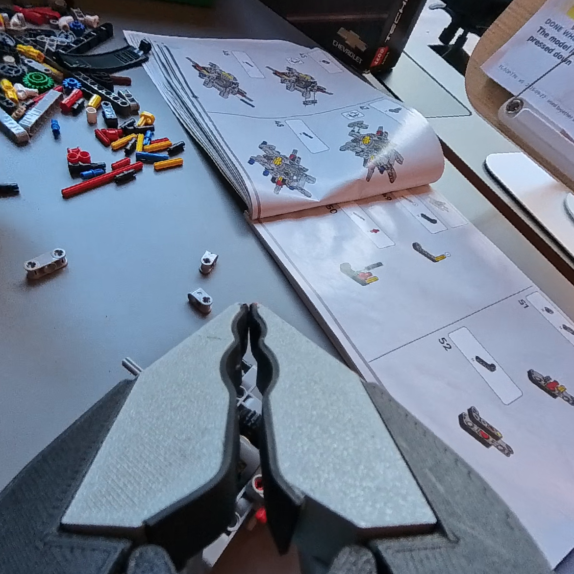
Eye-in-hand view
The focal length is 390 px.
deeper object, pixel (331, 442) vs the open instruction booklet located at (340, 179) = open instruction booklet located at (340, 179)
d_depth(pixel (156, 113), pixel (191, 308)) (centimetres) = 12
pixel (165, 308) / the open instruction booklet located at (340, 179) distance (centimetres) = 18
